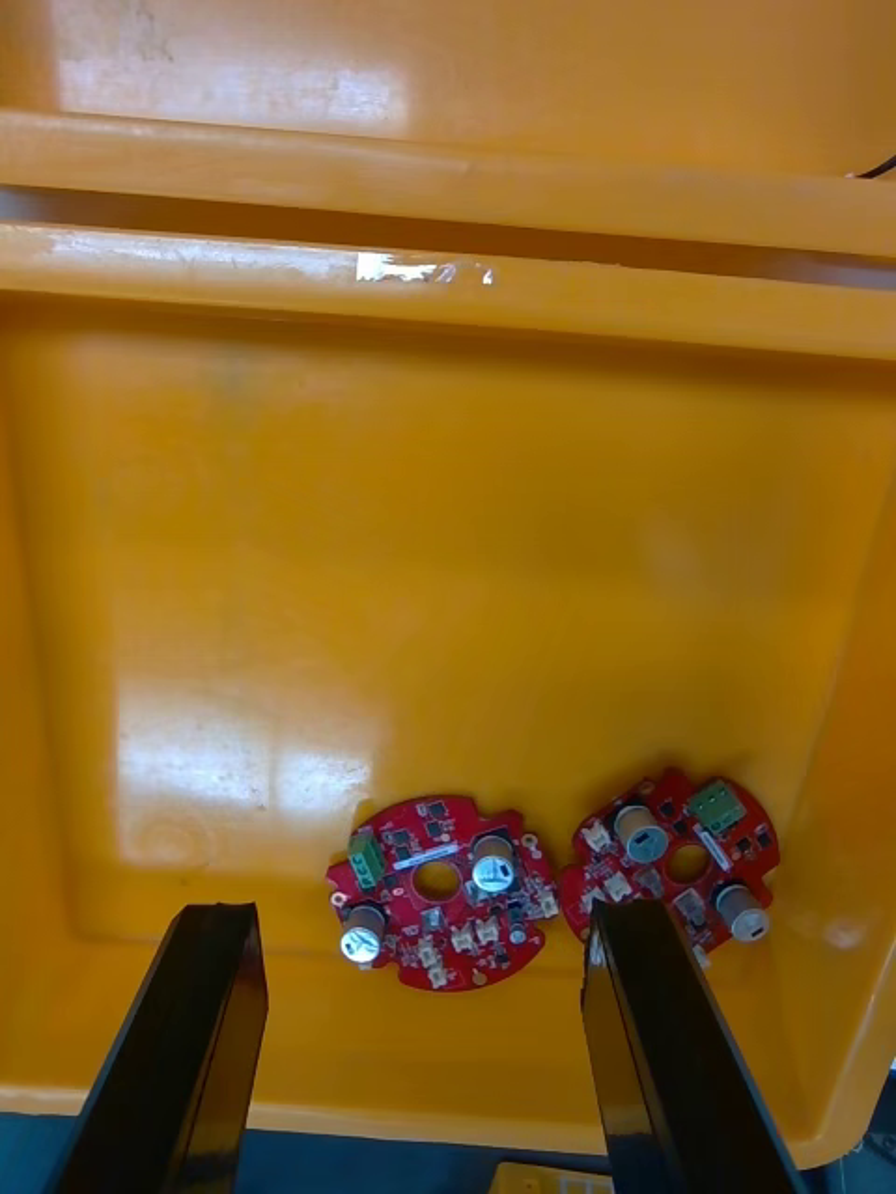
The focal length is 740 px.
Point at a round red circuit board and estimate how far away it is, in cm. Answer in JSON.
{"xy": [387, 864], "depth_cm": 29.8}
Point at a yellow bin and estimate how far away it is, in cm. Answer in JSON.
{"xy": [359, 437], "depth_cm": 24.4}
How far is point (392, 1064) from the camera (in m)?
0.290
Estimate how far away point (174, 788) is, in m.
0.296
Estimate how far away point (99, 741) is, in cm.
28.9
